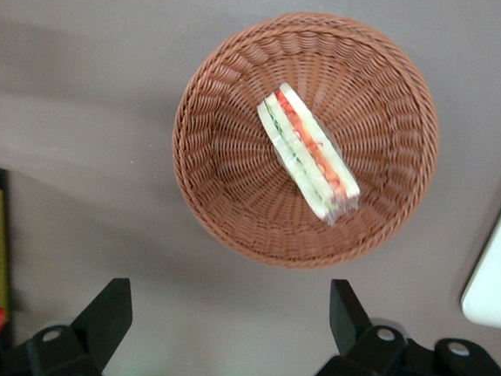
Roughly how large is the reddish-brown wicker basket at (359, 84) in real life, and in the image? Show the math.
True size: about 28.7 cm
Edge pixels: (173, 140), (436, 140)
Apparent size = 436 - 173 = 263 px
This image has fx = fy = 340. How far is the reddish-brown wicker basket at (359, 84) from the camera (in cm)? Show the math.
Depth = focal length * true size / apparent size = 340 * 28.7 / 263 = 37.1 cm
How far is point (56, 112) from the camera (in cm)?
43.3
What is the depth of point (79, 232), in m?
0.490
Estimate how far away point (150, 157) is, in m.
0.447
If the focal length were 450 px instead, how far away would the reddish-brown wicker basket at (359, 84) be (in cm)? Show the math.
Depth = focal length * true size / apparent size = 450 * 28.7 / 263 = 49.1 cm
